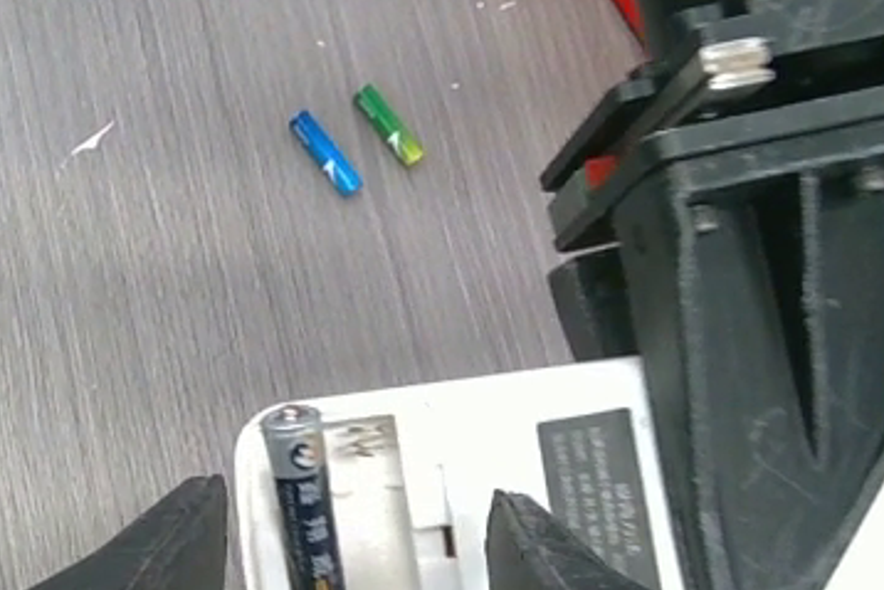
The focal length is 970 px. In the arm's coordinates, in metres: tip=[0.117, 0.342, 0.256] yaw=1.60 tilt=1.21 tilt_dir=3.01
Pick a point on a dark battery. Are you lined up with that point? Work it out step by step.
Dark battery: at (295, 430)
Going straight down, the gripper lands at: (332, 512)
Offset right in the image ≈ -0.008 m
Offset up in the image ≈ 0.012 m
Image right, in the arm's axes = (cos(yaw), sin(yaw)) = (cos(1.60), sin(1.60)) = (-0.029, 1.000)
Image up, in the arm's axes = (-sin(yaw), cos(yaw)) = (-1.000, -0.029)
Move = offset right × image right + offset up × image up = -0.008 × (-0.029, 1.000) + 0.012 × (-1.000, -0.029) = (-0.012, -0.008) m
Goal = tip + move = (0.117, 0.342) + (-0.012, -0.008) = (0.105, 0.334) m
Length of the move = √((-0.012)² + (-0.008)²) = 0.014 m
Lined up (within 0.02 m)? 0.014 < 0.02, so yes
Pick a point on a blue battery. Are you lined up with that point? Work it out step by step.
Blue battery: at (327, 154)
Going straight down, the gripper lands at: (332, 512)
Offset right in the image ≈ 0.076 m
Offset up in the image ≈ 0.203 m
Image right, in the arm's axes = (cos(yaw), sin(yaw)) = (cos(1.60), sin(1.60)) = (-0.029, 1.000)
Image up, in the arm's axes = (-sin(yaw), cos(yaw)) = (-1.000, -0.029)
Move = offset right × image right + offset up × image up = 0.076 × (-0.029, 1.000) + 0.203 × (-1.000, -0.029) = (-0.205, 0.070) m
Goal = tip + move = (0.117, 0.342) + (-0.205, 0.070) = (-0.088, 0.412) m
Length of the move = √((-0.205)² + 0.070²) = 0.217 m
Lined up (within 0.02 m)? 0.217 ≥ 0.02, so no
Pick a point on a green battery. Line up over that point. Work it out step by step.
Green battery: at (371, 102)
Going straight down, the gripper lands at: (332, 512)
Offset right in the image ≈ 0.098 m
Offset up in the image ≈ 0.236 m
Image right, in the arm's axes = (cos(yaw), sin(yaw)) = (cos(1.60), sin(1.60)) = (-0.029, 1.000)
Image up, in the arm's axes = (-sin(yaw), cos(yaw)) = (-1.000, -0.029)
Move = offset right × image right + offset up × image up = 0.098 × (-0.029, 1.000) + 0.236 × (-1.000, -0.029) = (-0.239, 0.091) m
Goal = tip + move = (0.117, 0.342) + (-0.239, 0.091) = (-0.122, 0.433) m
Length of the move = √((-0.239)² + 0.091²) = 0.256 m
Lined up before the move (within 0.02 m)? 0.256 ≥ 0.02, so no
